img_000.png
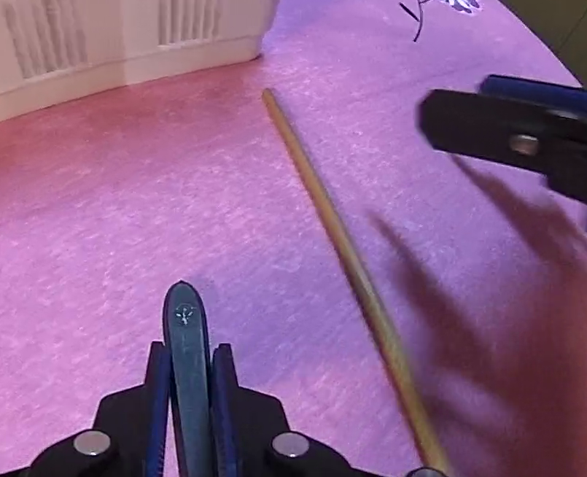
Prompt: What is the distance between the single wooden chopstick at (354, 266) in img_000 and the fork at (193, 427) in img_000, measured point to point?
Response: About 8.0 cm.

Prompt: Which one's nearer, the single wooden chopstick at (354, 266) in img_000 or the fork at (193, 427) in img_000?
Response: The fork.

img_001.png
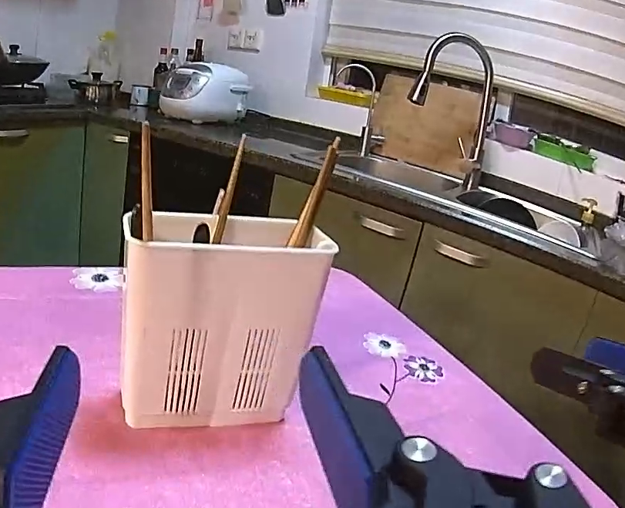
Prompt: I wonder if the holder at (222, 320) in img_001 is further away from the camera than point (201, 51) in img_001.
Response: Nope.

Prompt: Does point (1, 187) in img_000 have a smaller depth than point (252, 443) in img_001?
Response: Yep.

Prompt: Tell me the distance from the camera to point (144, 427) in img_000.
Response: About 8.1 cm.

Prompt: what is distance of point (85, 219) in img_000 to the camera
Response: About 13.8 cm.

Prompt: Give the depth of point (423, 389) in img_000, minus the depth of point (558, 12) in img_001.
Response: -109.5 cm.

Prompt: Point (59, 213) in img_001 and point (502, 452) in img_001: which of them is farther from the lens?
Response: Point (59, 213) in img_001.

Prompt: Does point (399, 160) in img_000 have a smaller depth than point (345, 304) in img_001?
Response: Yep.

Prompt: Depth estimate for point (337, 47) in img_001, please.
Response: About 167.6 cm.

